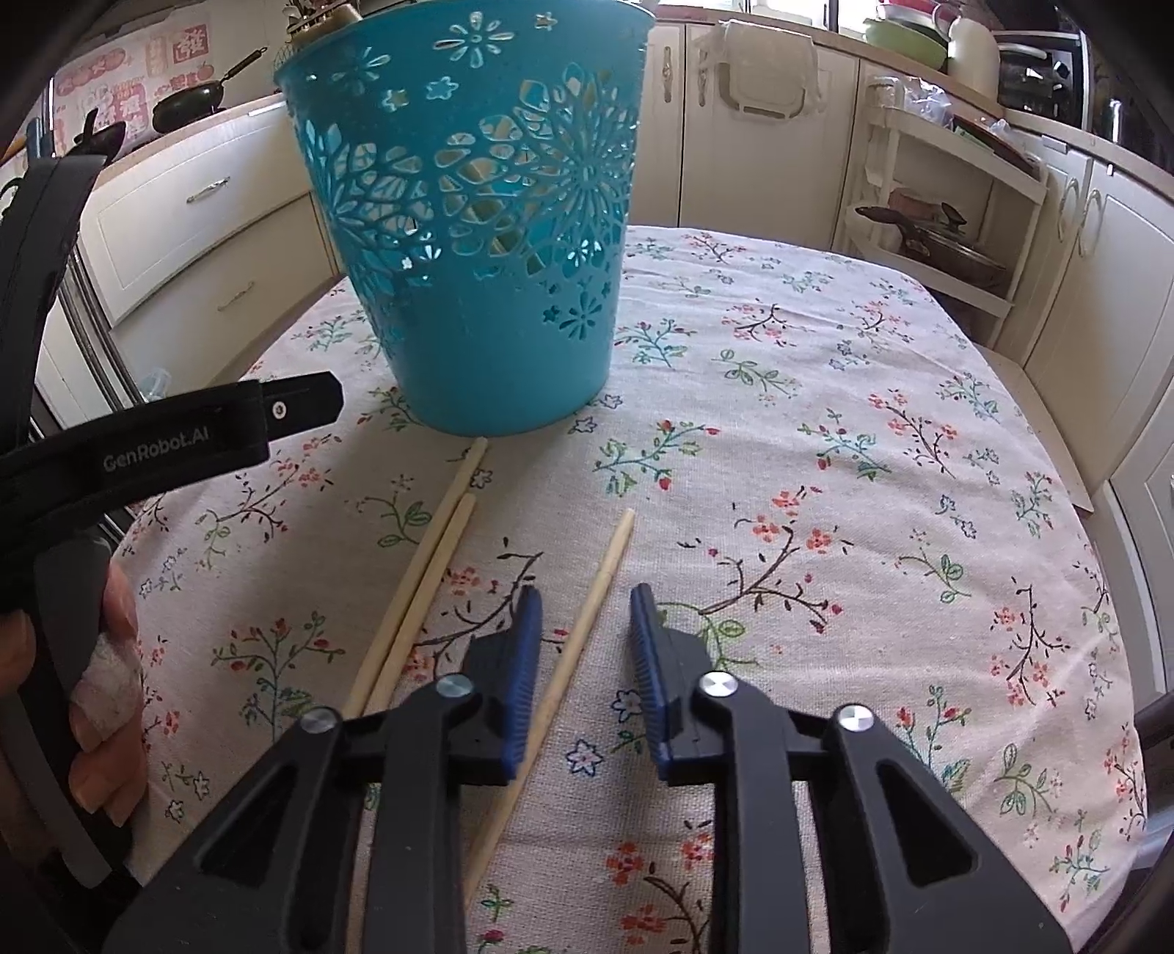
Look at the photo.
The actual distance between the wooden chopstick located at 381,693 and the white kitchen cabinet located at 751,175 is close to 1.07 metres.
